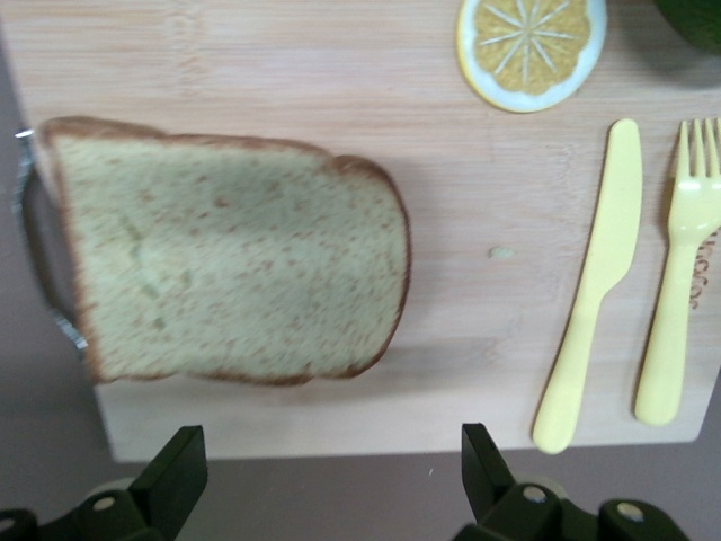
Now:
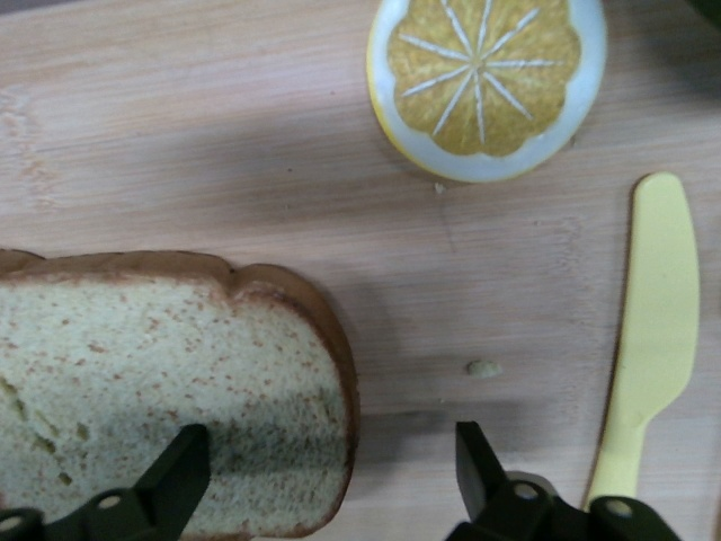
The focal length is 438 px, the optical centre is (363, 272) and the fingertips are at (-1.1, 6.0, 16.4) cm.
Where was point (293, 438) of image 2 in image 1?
[362, 287]
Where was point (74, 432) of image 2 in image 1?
[181, 278]
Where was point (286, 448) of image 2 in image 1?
[355, 296]
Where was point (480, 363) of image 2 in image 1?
[498, 248]
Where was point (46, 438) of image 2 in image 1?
[153, 285]
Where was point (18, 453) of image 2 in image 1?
[124, 298]
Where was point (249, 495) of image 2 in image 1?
[317, 339]
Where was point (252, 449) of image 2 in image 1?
[328, 297]
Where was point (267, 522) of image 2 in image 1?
[326, 364]
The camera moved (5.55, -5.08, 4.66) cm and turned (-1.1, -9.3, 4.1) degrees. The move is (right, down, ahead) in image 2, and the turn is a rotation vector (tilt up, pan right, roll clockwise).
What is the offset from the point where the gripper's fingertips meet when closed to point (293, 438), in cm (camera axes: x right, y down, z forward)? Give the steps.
Match in image 1: (362, 287)
Lens distortion: small
Corrected for the turn = (362, 287) rotated by (1.1, 9.3, -4.1) degrees = (434, 276)
Disparity in y = 276 - 438 = -162 px
Pixels from centre = 276 - 272 = 4 px
Depth = (focal length * move down - pixels from centre * move ahead) / disparity = (438 * (-5.08) - 4 * 4.66) / (-162) = (-2225.04 - 18.64) / (-162) = -2243.68 / (-162) = 13.8 cm
Right of the camera = (x - centre x) * depth / focal length = (293 - 363) * 13.8 / 438 = -2.2 cm
Down from the camera = (y - centre y) * depth / focal length = (438 - 272) * 13.8 / 438 = 5.2 cm
Offset = (right, down, depth) - fingertips = (-2.2, 5.2, 13.8) - (-1.1, 6.0, 16.4) = (-1.1, -0.8, -2.6) cm
Between the fingers? yes
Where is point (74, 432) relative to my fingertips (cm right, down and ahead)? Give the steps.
Match in image 1: (181, 278)
Lens distortion: small
Corrected for the turn = (181, 278) rotated by (1.1, 9.3, -4.1) degrees = (260, 279)
Disparity in x = 260 - 74 = 186 px
Pixels from centre = 260 - 363 = -103 px
Depth = (focal length * move right - pixels from centre * move ahead) / disparity = (438 * 5.55 - (-103) * 4.66) / 186 = (2430.9 - (-479.98)) / 186 = 2910.88 / 186 = 15.6 cm
Right of the camera = (x - centre x) * depth / focal length = (74 - 363) * 15.6 / 438 = -10.3 cm
Down from the camera = (y - centre y) * depth / focal length = (432 - 272) * 15.6 / 438 = 5.7 cm
Offset = (right, down, depth) - fingertips = (-10.3, 5.7, 15.6) - (-1.1, 6.0, 16.4) = (-9.2, -0.3, -0.8) cm
Between the fingers? no
